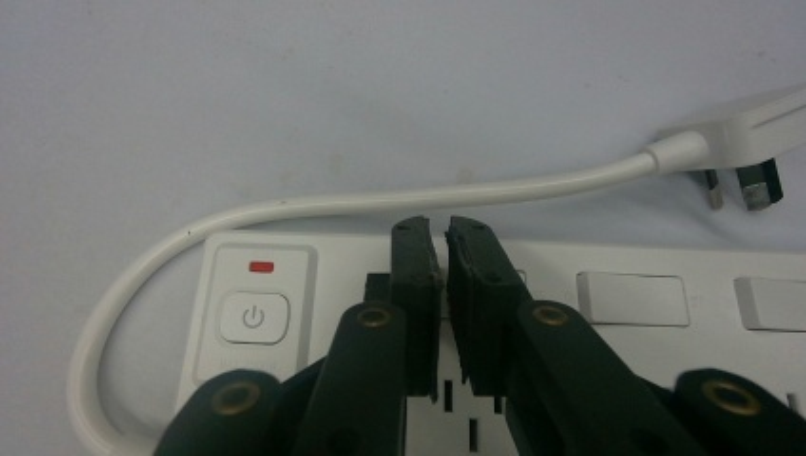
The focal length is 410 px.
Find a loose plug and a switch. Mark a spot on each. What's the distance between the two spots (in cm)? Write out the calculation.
Loose plug: pixel (734, 154), depth ≈ 12.3 cm
Switch: pixel (253, 316), depth ≈ 11.0 cm
Difference across the image ≈ 14.7 cm
Depth difference = 12.3 − 11.0 = 1.3 cm
Distance = √(difference across the image² + depth difference²) = √(14.7² + 1.3²) = 14.8 cm
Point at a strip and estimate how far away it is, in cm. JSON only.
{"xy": [630, 293], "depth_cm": 11.3}
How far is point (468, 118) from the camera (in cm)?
16.0
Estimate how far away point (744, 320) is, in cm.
11.1
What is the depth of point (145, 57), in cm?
16.8
